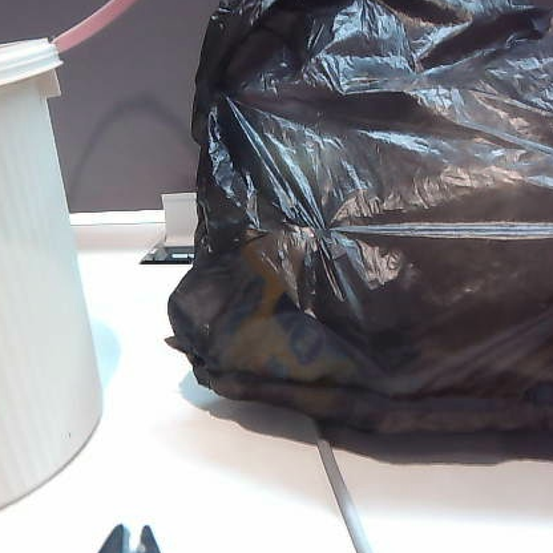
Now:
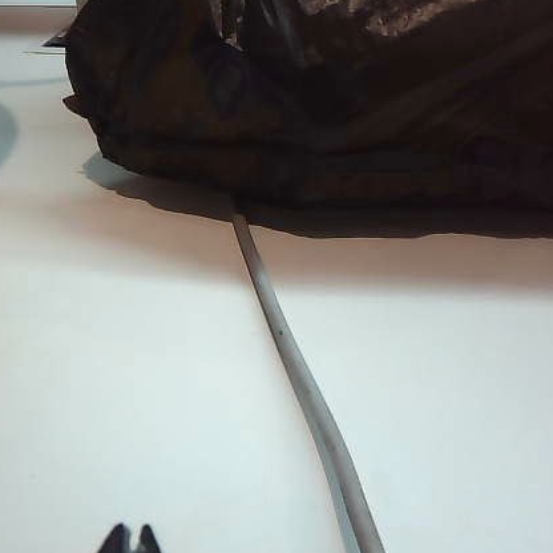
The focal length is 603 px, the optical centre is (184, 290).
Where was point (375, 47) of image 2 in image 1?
[430, 313]
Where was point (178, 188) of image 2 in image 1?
[266, 408]
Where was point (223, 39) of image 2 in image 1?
[300, 309]
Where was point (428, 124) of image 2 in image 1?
[489, 373]
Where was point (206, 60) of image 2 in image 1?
[286, 321]
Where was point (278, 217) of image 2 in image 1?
[360, 441]
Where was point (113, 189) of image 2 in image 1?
[207, 410]
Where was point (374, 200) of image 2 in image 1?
[449, 431]
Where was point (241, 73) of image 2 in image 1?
[317, 333]
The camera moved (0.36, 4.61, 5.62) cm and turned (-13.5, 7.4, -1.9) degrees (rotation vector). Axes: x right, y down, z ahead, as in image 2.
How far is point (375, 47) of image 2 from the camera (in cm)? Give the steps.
In image 1: (430, 313)
Lens distortion: small
Corrected for the turn = (430, 313) rotated by (13.5, -7.4, 1.9) degrees = (348, 178)
Disparity in y = 178 - 47 = 131 px
Pixels from centre = 178 - 290 = -112 px
Depth = (focal length · move down - pixels from centre · move ahead) / disparity = (603 · 4.61 - (-112) · 5.62) / 131 = (2779.83 - (-629.44)) / 131 = 3409.27 / 131 = 26.0 cm
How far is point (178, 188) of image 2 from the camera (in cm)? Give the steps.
In image 1: (266, 408)
Lens distortion: small
Corrected for the turn = (266, 408) rotated by (13.5, -7.4, 1.9) degrees = (185, 265)
Disparity in y = 265 - 188 = 77 px
Pixels from centre = 265 - 290 = -25 px
Depth = (focal length · move down - pixels from centre · move ahead) / disparity = (603 · 4.61 - (-25) · 5.62) / 77 = (2779.83 - (-140.5)) / 77 = 2920.33 / 77 = 37.9 cm
